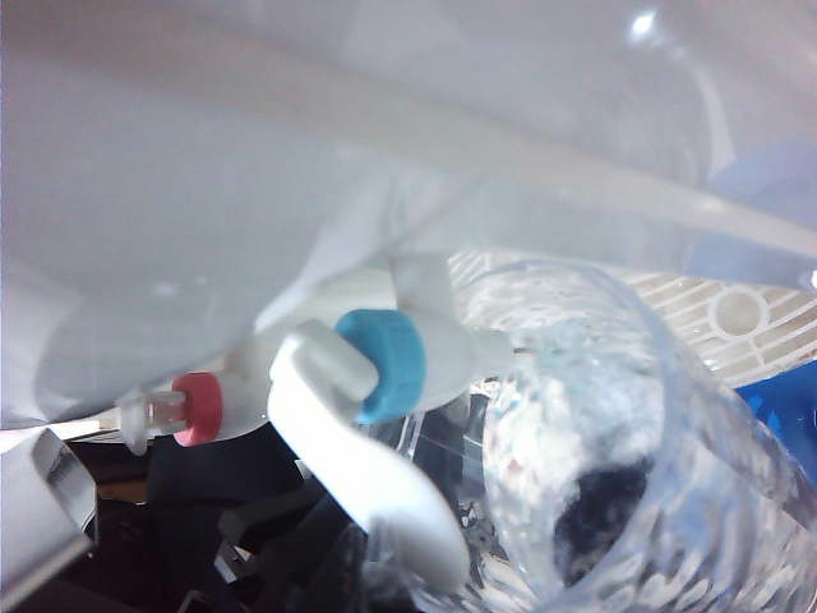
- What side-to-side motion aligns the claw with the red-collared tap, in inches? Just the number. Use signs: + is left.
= 2.7
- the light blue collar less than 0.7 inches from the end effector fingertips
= no
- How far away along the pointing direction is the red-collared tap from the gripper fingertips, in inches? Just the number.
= 3.5
